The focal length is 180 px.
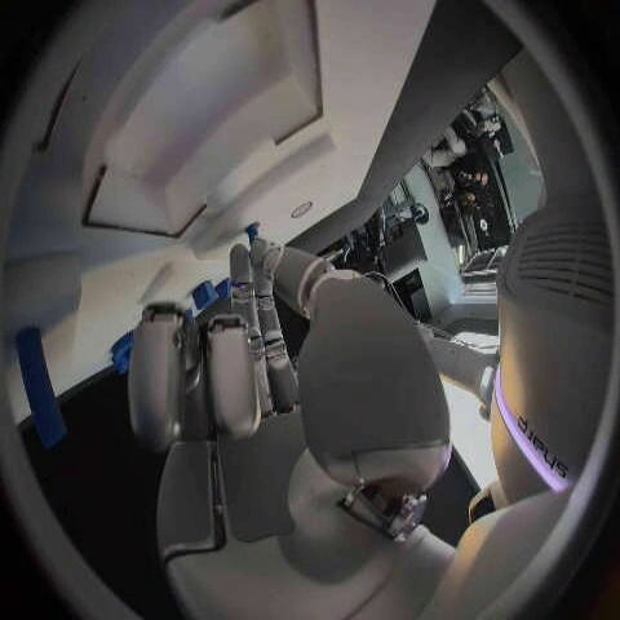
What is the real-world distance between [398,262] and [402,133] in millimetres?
1445

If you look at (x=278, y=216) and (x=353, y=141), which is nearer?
(x=353, y=141)

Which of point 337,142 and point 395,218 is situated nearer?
point 337,142

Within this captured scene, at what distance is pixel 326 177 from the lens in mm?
127

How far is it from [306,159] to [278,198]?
3.2 centimetres

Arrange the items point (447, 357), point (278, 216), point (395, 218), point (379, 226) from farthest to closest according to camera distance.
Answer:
point (395, 218)
point (379, 226)
point (447, 357)
point (278, 216)

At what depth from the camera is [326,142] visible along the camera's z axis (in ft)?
0.280

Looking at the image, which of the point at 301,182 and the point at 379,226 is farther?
the point at 379,226

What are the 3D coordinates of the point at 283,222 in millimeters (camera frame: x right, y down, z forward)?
(-22, -69, 163)

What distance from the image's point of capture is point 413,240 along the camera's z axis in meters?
1.277

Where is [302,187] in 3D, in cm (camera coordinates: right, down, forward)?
(-0.2, -7.4, 12.0)

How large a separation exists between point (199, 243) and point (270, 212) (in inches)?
2.23

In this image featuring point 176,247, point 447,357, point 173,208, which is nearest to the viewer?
point 173,208

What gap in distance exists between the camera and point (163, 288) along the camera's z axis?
0.380 ft

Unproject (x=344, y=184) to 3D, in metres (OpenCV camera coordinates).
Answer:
(0.041, -0.105, 0.162)

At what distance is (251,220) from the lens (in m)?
0.118

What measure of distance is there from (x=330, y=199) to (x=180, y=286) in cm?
17.1

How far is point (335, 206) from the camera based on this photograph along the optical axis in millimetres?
217

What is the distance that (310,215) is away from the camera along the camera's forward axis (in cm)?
19.1

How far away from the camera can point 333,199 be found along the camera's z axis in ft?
0.619

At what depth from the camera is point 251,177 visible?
0.259 feet

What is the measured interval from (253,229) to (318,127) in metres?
0.073

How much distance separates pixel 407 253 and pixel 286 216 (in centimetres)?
149.6
